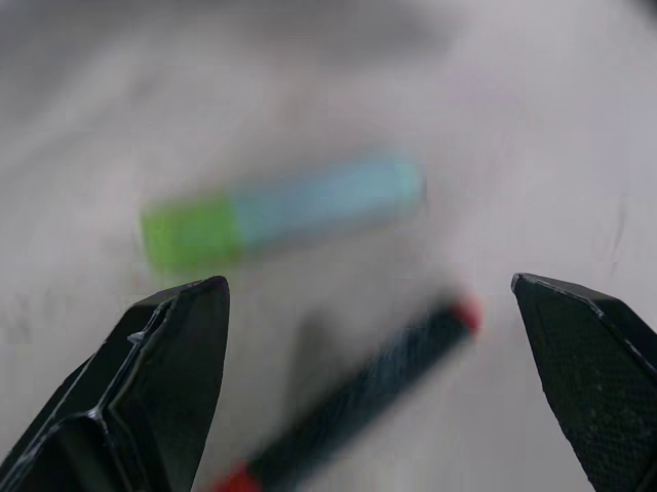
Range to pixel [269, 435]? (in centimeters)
Pixel [269, 435] appears at a camera distance of 13.2 cm.
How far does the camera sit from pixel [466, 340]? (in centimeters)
From the lens, pixel [466, 340] is about 15.1 cm away.
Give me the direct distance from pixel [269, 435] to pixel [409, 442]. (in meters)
The distance of pixel [269, 435] from pixel [409, 442] is about 0.046 m.
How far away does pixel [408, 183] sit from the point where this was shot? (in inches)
The depth of pixel [408, 183] is 7.1 in.
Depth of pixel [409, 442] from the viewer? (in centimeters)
The z-distance from the camera to pixel [409, 442] is 13.4 cm.
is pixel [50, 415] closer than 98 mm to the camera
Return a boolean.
true
